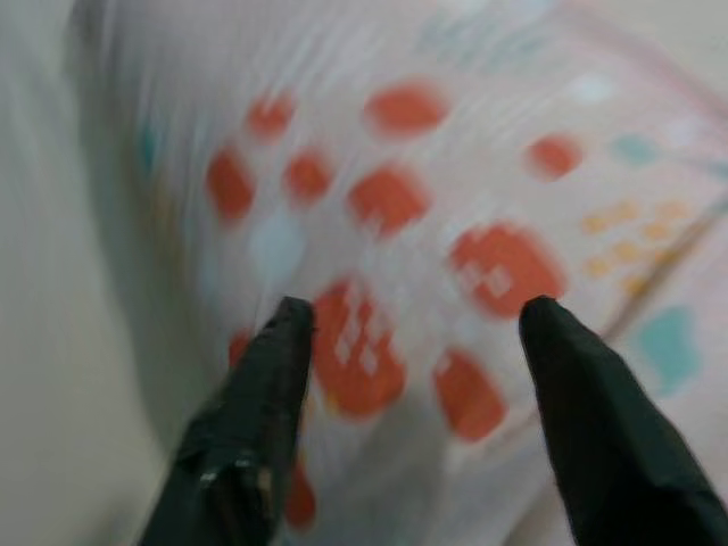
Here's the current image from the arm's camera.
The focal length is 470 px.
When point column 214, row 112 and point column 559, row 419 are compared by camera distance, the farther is point column 214, row 112.
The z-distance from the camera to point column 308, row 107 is 18.7 cm.
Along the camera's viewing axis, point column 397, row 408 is 14.3 cm out.
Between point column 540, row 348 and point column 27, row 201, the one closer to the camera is point column 540, row 348.
